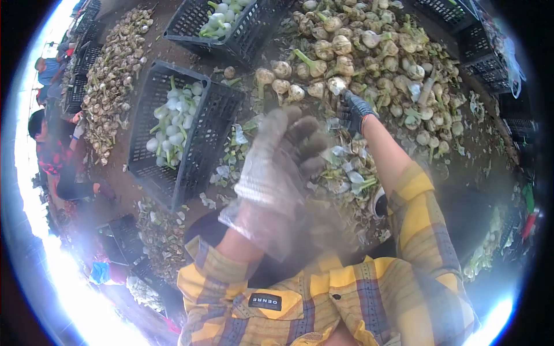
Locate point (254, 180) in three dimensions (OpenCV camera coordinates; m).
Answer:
(-0.021, 0.009, 0.174)

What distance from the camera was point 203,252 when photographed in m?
0.233

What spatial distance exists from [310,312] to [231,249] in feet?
0.483

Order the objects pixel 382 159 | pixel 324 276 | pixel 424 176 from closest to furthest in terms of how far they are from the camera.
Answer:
pixel 424 176, pixel 324 276, pixel 382 159

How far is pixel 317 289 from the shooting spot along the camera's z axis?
0.225 meters

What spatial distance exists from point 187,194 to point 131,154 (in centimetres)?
29.1

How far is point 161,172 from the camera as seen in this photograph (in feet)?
2.078

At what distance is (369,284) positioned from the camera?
19.4cm

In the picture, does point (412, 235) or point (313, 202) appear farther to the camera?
point (313, 202)

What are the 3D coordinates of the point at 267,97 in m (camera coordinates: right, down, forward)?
(-0.029, -0.255, 0.580)

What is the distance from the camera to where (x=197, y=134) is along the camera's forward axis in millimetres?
466

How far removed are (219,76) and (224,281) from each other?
0.657m

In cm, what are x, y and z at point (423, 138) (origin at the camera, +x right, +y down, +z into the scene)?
(53.0, -11.9, 46.8)

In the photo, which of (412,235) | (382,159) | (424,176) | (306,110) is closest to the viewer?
(412,235)

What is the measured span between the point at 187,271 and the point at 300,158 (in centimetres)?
24.7

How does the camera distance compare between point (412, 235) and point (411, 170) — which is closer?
point (412, 235)

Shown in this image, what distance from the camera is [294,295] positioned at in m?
0.220

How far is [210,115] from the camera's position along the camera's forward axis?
1.557ft

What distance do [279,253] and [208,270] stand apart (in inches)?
4.66

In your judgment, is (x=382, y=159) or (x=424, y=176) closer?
(x=424, y=176)

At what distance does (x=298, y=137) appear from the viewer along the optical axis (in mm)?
225

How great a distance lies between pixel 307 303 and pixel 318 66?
1.862ft

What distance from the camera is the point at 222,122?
57.7 cm
